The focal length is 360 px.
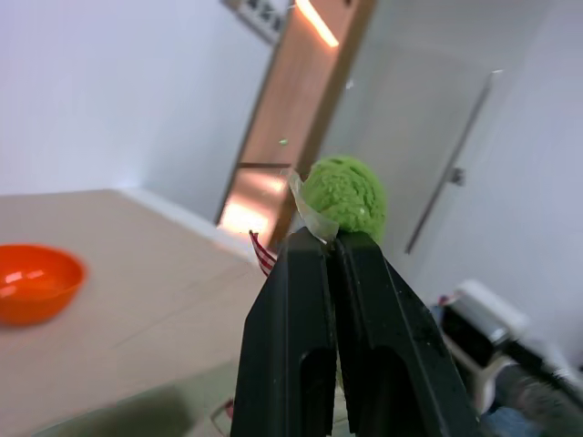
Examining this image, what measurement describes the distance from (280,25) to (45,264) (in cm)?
110.0

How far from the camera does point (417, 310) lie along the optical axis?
0.063 meters

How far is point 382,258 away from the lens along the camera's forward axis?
74mm

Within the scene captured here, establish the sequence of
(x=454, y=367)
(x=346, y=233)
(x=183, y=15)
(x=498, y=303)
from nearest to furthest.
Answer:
(x=454, y=367)
(x=346, y=233)
(x=498, y=303)
(x=183, y=15)

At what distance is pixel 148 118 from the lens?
86.2cm

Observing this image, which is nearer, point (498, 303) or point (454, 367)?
point (454, 367)

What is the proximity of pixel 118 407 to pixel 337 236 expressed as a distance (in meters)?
0.330

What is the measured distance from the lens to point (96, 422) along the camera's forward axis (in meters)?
0.297

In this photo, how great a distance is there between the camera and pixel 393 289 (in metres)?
0.066

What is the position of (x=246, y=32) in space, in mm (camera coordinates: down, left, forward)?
(-557, 139, 1064)

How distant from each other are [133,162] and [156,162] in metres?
0.079

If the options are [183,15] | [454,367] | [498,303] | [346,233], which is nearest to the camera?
[454,367]

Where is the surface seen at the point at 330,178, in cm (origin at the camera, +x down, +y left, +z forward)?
(-1.1, -1.0, 9.5)

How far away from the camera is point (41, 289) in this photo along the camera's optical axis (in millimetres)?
403

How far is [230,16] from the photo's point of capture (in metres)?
0.963

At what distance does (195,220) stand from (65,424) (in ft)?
1.990

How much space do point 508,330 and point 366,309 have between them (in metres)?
0.201

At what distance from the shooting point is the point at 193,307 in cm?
50.7

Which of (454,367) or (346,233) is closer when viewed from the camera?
(454,367)

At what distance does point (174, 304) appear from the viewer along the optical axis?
49.5cm

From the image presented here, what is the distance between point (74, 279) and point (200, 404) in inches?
7.96

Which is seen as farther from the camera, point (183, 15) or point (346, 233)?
point (183, 15)

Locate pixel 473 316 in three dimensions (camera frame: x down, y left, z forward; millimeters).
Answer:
(60, -111, 221)
